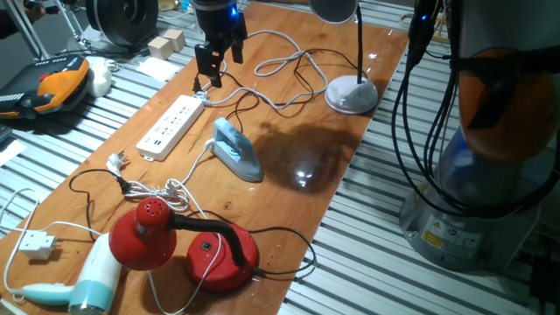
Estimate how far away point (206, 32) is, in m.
0.734
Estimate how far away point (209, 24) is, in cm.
71.7
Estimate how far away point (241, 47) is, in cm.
83.6
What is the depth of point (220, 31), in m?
0.726
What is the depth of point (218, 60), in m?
0.763
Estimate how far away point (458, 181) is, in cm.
66.8
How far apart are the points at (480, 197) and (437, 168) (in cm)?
8.4
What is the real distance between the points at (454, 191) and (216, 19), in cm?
50.2
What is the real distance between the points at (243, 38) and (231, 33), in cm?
6.7
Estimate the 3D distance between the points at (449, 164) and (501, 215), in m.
0.117
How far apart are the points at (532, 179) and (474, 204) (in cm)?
10.5
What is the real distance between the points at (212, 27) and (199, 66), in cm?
7.5
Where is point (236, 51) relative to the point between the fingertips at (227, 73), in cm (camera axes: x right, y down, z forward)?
1.8, -4.9, 0.5
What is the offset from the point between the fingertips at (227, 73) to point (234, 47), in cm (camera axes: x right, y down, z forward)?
1.5, -5.5, 0.0
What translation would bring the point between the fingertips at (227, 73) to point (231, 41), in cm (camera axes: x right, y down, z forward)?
1.3, -5.4, -4.7
